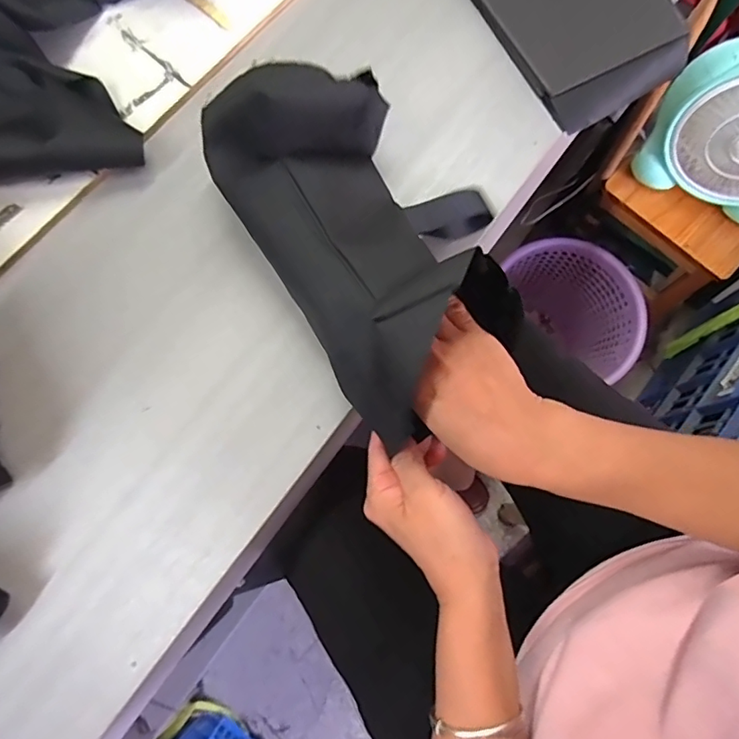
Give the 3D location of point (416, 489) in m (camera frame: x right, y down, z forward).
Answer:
(0.032, 0.082, 0.359)

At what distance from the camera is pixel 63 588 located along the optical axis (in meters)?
0.38

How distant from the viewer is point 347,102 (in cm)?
34.4

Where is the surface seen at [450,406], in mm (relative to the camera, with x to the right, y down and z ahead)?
(51, 23, 333)

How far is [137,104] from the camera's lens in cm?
46.8

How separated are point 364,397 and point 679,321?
1113mm

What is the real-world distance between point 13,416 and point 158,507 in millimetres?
135

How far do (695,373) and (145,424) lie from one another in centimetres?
96.7

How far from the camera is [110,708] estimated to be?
361 mm

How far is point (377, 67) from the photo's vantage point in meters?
0.49

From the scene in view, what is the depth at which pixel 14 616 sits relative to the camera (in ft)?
1.23

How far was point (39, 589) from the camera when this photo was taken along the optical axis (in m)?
0.38

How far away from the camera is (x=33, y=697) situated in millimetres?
367

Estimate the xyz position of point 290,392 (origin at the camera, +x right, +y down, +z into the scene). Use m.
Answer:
(-0.063, 0.018, 0.417)

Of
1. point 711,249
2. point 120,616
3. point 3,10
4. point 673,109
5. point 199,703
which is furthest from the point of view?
point 199,703

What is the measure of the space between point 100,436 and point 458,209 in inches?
13.07

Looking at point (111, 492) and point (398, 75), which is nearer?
point (111, 492)

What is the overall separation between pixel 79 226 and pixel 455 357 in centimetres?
34.0

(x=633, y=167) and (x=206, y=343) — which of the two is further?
(x=633, y=167)

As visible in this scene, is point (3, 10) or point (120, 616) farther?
point (3, 10)

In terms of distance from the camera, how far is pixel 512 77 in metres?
0.48

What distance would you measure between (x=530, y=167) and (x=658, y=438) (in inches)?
10.17

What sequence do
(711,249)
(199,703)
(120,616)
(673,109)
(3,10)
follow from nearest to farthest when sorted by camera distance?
(120,616), (3,10), (673,109), (711,249), (199,703)
